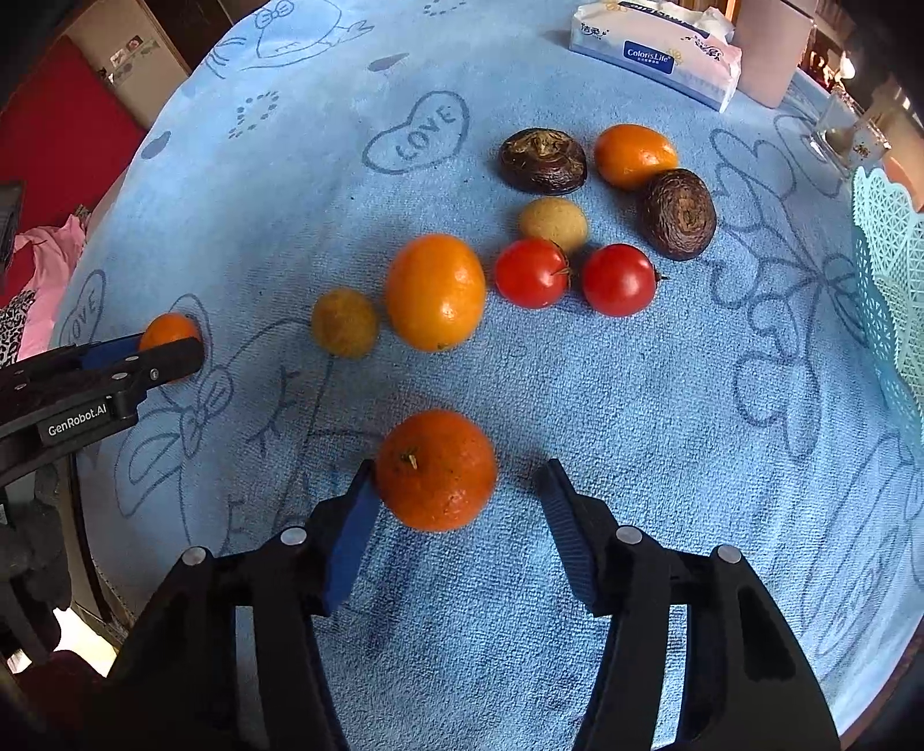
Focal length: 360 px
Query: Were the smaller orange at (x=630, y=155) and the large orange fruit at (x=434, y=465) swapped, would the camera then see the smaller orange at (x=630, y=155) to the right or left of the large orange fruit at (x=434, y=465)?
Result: Left
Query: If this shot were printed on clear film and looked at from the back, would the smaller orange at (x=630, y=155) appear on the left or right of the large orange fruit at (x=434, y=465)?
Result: Left
